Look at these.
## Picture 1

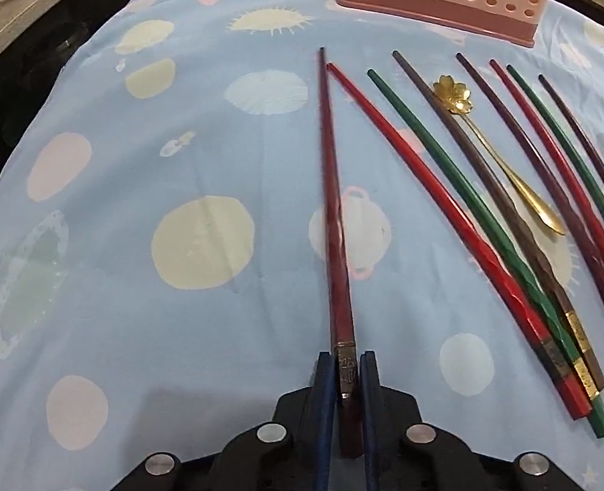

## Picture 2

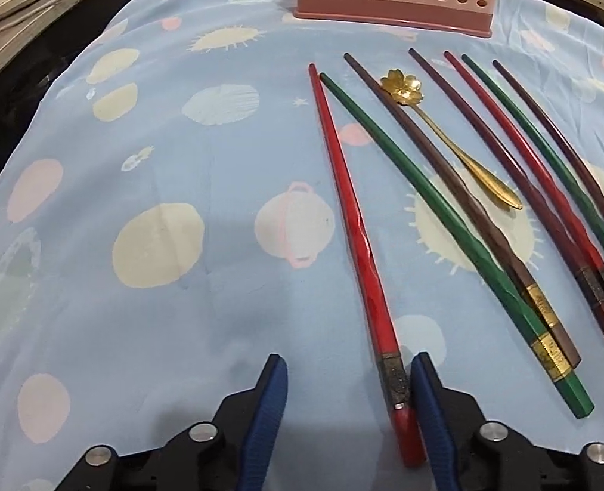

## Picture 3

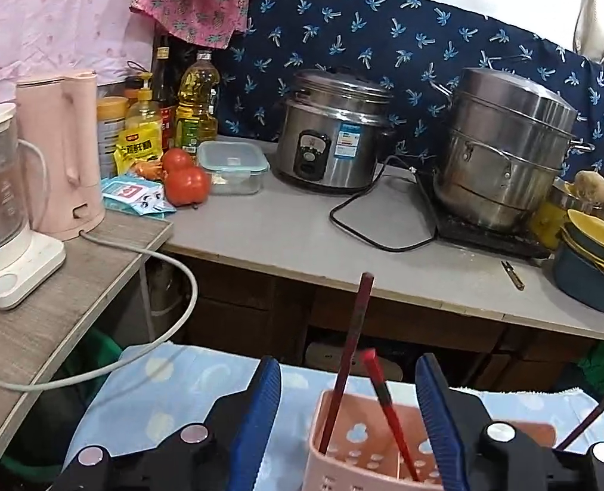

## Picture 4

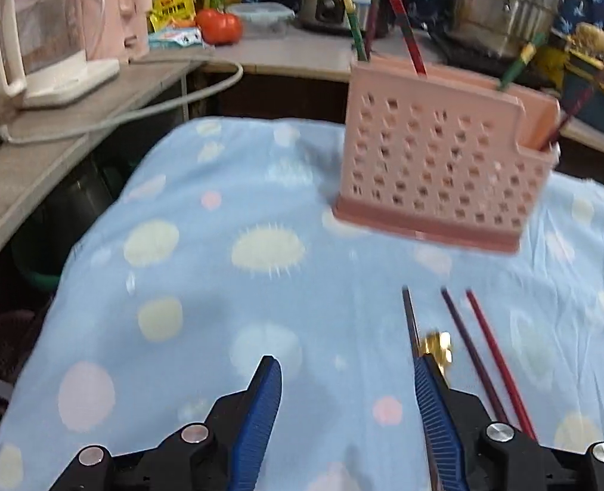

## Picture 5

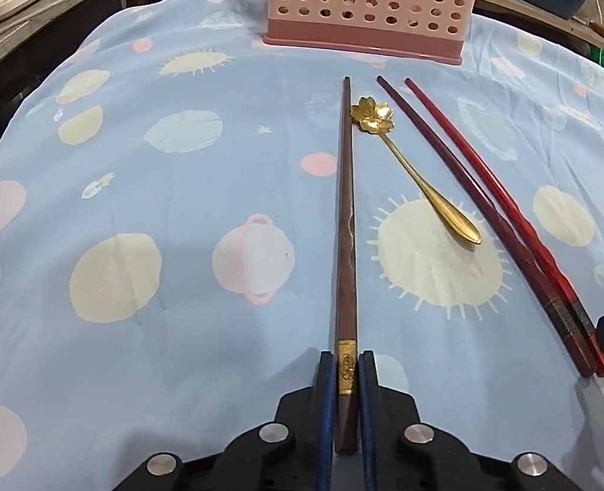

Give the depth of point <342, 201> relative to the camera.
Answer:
0.173 meters
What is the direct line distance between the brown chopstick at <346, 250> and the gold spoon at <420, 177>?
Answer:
0.067 meters
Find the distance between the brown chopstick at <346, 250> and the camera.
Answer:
0.155 meters
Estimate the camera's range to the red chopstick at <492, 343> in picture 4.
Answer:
0.240 meters
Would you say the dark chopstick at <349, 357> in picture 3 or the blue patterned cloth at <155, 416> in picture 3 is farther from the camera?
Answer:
The blue patterned cloth
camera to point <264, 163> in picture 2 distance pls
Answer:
0.181 meters
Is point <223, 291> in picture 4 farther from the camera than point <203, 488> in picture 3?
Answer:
Yes
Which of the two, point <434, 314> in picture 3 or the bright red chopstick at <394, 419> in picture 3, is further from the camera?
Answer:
Point <434, 314> in picture 3
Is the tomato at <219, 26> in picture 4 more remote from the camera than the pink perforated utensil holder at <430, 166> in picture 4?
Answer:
Yes
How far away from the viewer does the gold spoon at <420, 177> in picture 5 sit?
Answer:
0.187 meters
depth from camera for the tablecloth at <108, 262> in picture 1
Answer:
0.147 meters
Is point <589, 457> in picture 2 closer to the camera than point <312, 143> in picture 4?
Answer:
Yes
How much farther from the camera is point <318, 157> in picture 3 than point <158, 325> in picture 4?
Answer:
0.527 meters
